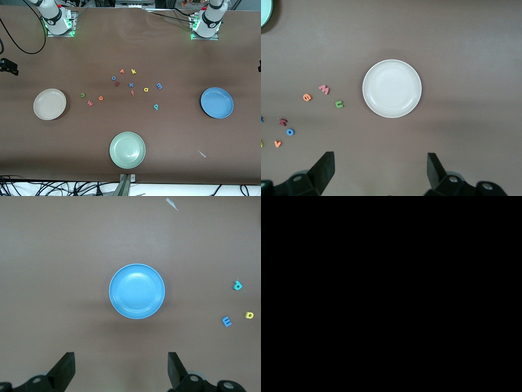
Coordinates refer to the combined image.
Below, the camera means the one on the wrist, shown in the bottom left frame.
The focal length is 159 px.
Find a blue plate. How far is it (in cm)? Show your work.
Pixel: (137, 290)
Edges: (117, 311), (156, 271)
Apparent size = √((156 − 117)² + (311 − 271)²) = 56 px
Actual size ≈ 19.6 cm
Distance = focal length × actual size ÷ apparent size = 159 × 19.6 ÷ 56 = 55.6 cm
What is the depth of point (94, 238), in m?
0.55
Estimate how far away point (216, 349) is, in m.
0.61
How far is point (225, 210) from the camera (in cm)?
53.0
